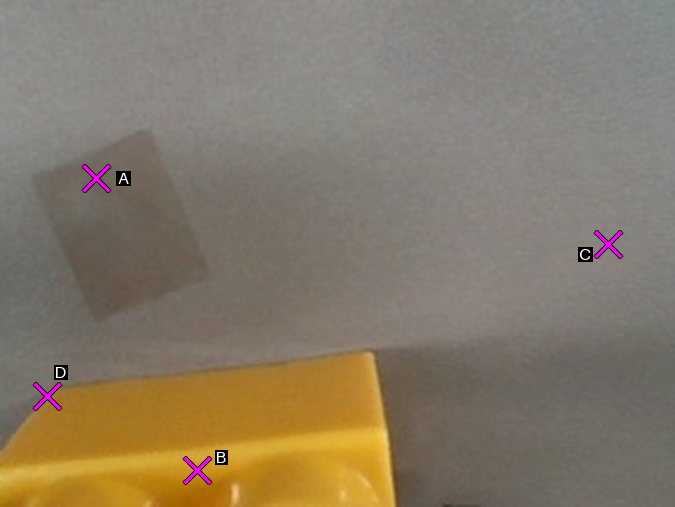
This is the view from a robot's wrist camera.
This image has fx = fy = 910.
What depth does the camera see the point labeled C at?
6.7 inches
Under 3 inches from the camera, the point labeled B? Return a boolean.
False
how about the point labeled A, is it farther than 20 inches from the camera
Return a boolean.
False
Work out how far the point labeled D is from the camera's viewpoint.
6.6 inches
